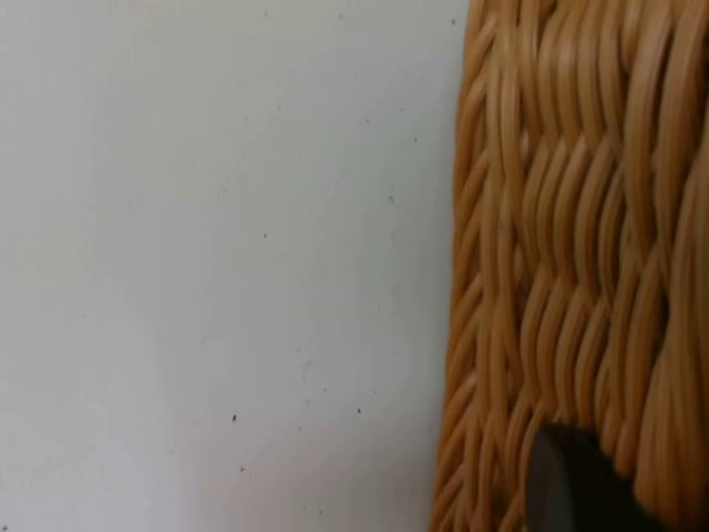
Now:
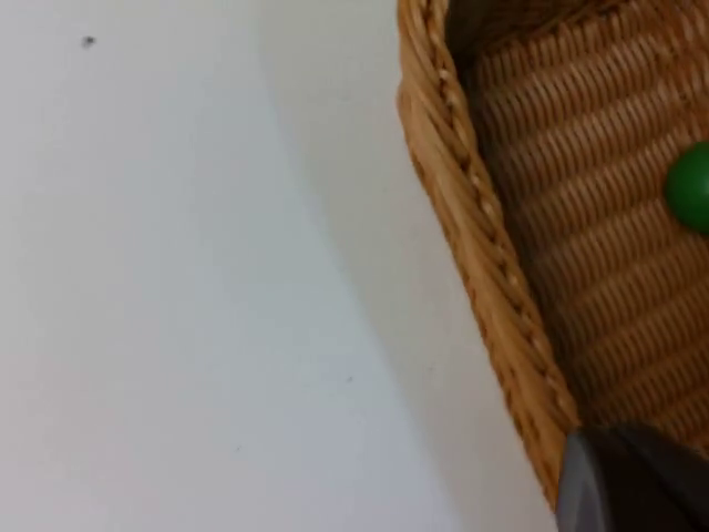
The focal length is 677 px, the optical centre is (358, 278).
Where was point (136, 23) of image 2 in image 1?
out of view
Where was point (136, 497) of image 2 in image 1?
out of view
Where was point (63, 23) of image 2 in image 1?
out of view
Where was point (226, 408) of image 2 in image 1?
out of view
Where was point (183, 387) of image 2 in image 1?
out of view
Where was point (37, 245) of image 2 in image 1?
out of view
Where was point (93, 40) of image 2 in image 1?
out of view
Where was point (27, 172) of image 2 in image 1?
out of view
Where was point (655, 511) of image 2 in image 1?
on the gripper
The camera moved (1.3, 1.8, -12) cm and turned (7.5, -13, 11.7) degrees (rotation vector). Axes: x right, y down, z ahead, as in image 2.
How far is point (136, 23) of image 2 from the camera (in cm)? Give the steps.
In image 1: out of view, so can't triangulate
Estimated depth ≈ 26.1 cm
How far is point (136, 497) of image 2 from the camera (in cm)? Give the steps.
In image 1: out of view, so can't triangulate
Estimated depth ≈ 26.0 cm
